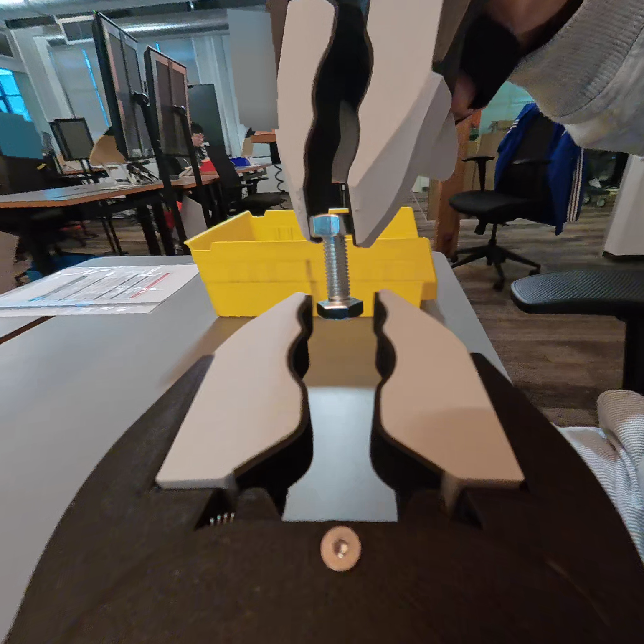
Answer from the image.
**Which is nearer to the camera, would you say: the dark hex nut at pixel [340, 308] or the printed sheet at pixel [89, 287]?**
the dark hex nut

**Estimate, in the real 3D scene, the distance from the bolt at pixel [336, 265] to the black chair at pixel [623, 300]. Use metres.**
0.373m

**Could you estimate how much farther the yellow bin at pixel [249, 261] is from the camera than the bolt at pixel [336, 265]? Use metres.**
0.275m

**What distance is there between pixel [592, 241] and the yellow bin at pixel [249, 261]? Use metres.**
3.610m

**Please tell me the depth of the black chair at pixel [623, 300] as seen from the camera. Use metres.**
0.329m

**What depth does the camera see the grey table at pixel [54, 374] at? Use metres.**
0.371m

**Order pixel [410, 345] and pixel [21, 379] by distance to the camera: which is closest?**
pixel [410, 345]

**If you measured straight from the printed sheet at pixel [89, 287] to the dark hex nut at pixel [340, 308] with a ruler, what would you get? Use metres.**
0.629m

